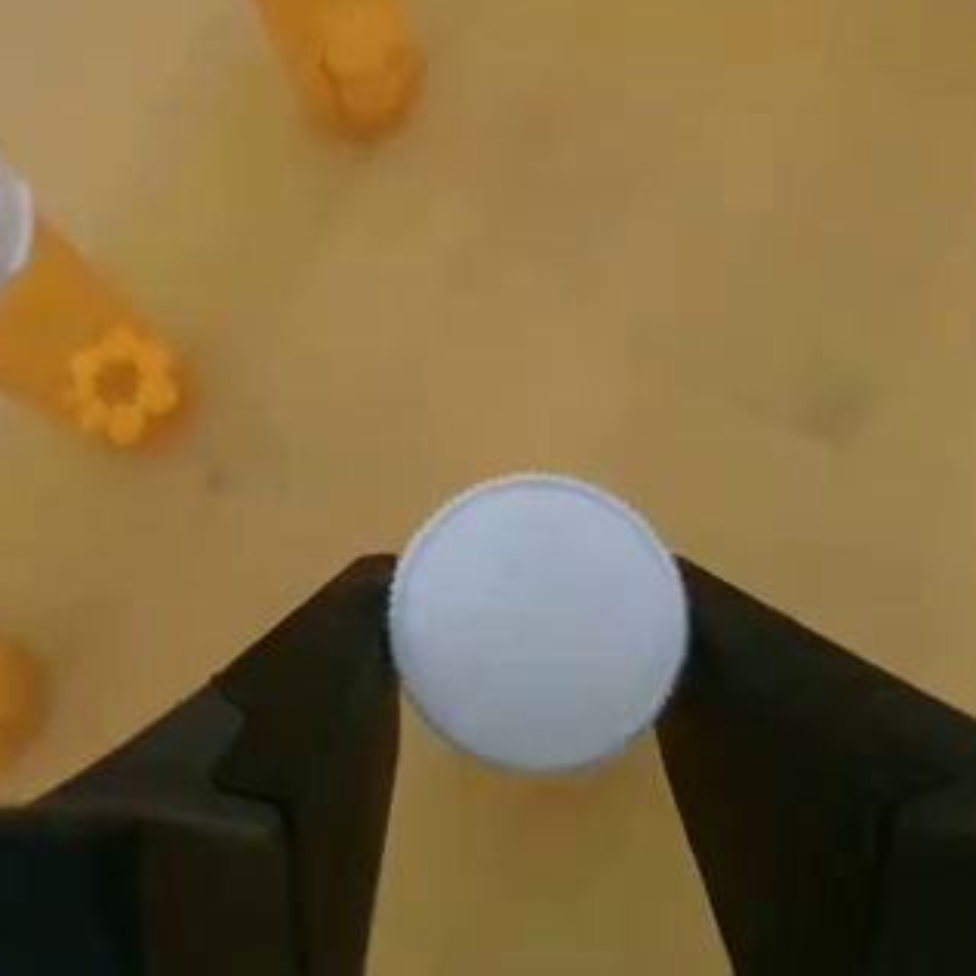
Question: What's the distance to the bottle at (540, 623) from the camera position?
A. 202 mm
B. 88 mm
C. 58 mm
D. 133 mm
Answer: B

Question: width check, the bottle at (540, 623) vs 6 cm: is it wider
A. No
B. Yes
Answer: A

